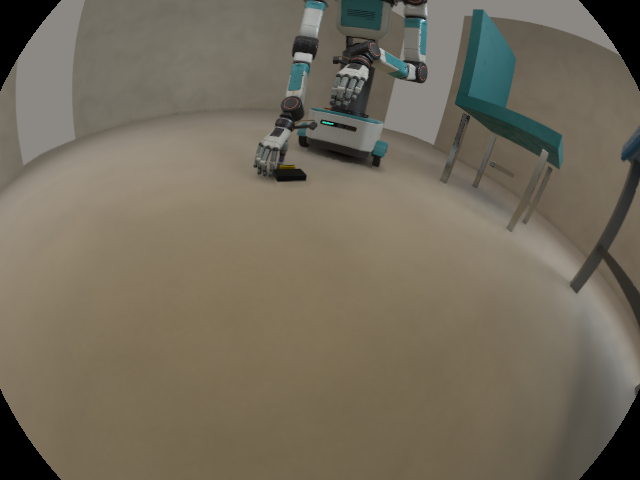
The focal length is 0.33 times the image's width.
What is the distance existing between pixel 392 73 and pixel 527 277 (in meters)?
0.834

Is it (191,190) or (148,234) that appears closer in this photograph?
(148,234)

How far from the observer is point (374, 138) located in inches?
32.43

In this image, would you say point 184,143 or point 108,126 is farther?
point 108,126

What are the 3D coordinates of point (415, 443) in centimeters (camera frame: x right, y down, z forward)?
(10.8, 23.1, 14.4)

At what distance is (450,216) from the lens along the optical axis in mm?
665

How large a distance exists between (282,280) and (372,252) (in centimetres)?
19.2

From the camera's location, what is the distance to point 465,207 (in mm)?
802

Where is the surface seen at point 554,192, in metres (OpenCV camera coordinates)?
(2.844, -0.576, 1.387)

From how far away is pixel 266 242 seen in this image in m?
0.385

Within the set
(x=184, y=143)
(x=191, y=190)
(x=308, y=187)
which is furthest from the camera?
(x=184, y=143)

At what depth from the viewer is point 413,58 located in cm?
56.0

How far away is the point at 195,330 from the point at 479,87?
4.896 ft

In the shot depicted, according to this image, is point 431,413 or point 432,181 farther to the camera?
point 432,181

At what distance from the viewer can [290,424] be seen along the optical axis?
0.523 ft

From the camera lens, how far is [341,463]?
12.8 centimetres

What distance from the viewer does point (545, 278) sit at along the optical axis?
0.468 metres

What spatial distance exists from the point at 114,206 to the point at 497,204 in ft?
6.274

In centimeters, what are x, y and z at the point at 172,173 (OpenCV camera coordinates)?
(-50.1, -22.6, 57.7)

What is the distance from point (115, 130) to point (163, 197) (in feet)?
8.846

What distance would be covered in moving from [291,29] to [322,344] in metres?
3.960

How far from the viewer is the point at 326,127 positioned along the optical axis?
0.828 metres

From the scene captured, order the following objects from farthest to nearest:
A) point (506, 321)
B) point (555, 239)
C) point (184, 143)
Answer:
point (555, 239) > point (184, 143) > point (506, 321)
